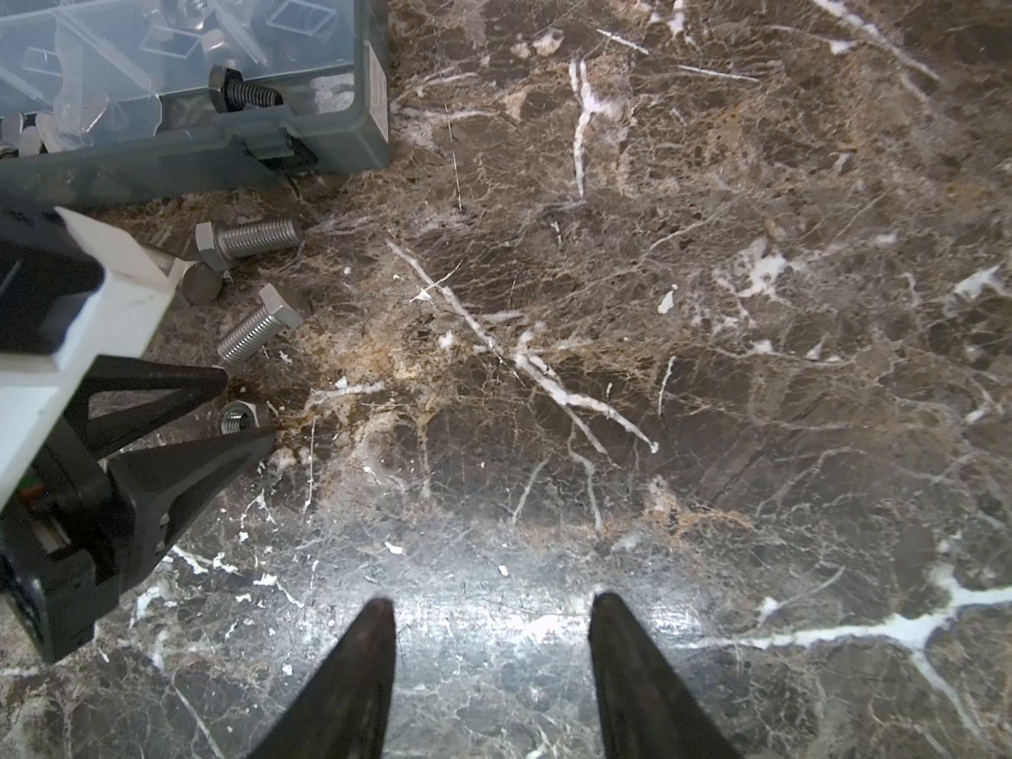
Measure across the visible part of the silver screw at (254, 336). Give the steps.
Actual span: about 5.3 cm
Edge pixels: (231, 364), (295, 290)
Span in pixels = sqrt((295 - 231)^2 + (364 - 290)^2) = 98 px
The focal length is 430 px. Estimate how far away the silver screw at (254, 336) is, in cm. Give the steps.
Depth = focal length * actual span / span in pixels = 430 * 5.3 / 98 = 23.3 cm
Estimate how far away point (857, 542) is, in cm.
19.3
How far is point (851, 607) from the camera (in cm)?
19.2
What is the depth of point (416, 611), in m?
0.218
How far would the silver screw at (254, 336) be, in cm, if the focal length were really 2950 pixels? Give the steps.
Depth = focal length * actual span / span in pixels = 2950 * 5.3 / 98 = 159.5 cm
